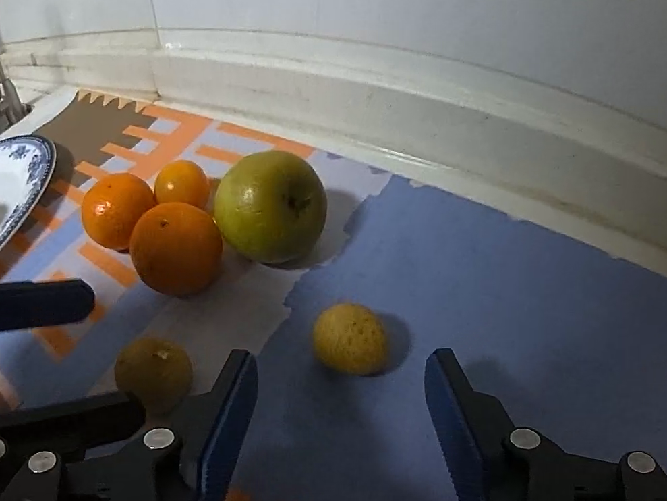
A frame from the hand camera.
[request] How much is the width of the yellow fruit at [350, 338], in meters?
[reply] 0.027 meters
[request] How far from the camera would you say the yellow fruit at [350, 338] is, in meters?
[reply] 0.137 meters
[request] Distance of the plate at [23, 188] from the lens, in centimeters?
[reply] 23.4 centimeters
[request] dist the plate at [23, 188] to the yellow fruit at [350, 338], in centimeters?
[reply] 26.1 centimeters
